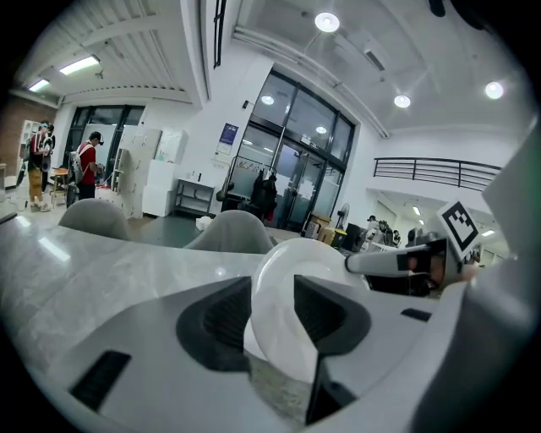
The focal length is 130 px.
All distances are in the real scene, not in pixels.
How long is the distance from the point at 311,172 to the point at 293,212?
1362mm

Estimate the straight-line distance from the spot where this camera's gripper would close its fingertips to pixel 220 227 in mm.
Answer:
567

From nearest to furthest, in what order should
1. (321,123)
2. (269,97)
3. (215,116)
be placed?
(215,116), (269,97), (321,123)

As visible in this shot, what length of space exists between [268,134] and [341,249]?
390.1cm

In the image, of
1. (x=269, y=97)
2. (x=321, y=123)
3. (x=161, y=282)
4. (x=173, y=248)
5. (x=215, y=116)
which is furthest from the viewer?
(x=321, y=123)

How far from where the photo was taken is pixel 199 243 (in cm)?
50.2

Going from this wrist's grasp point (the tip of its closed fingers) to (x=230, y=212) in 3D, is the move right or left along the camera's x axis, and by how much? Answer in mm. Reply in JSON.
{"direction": "left", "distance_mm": 222}

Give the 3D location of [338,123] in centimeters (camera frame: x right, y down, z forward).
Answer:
(239.8, -324.0, 363.7)

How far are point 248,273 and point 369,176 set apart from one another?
5.765 m

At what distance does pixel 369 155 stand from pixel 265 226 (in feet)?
15.751

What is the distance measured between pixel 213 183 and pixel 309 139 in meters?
3.002

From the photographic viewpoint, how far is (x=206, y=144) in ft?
7.513

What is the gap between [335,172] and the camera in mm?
4008

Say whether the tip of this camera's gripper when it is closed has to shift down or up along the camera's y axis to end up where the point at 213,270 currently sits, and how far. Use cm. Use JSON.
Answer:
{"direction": "down", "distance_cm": 6.8}

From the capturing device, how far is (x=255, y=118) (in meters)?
2.689

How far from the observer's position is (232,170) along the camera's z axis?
2648 millimetres

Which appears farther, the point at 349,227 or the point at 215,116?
the point at 349,227

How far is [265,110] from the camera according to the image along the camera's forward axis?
276.2cm

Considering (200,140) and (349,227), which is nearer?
(200,140)

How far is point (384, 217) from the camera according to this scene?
16.879 ft

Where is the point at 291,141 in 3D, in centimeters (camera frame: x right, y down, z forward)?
(56.0, -202.6, 320.3)

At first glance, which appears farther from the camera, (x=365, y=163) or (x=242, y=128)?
(x=365, y=163)

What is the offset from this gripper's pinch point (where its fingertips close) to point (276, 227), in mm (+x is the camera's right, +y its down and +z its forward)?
(166, 319, 3563)

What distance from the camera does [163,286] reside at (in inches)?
6.32

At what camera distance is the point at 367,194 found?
168.69 inches

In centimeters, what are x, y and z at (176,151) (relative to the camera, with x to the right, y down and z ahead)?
(-171.3, -114.9, 185.8)

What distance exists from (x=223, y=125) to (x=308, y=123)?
249.0cm
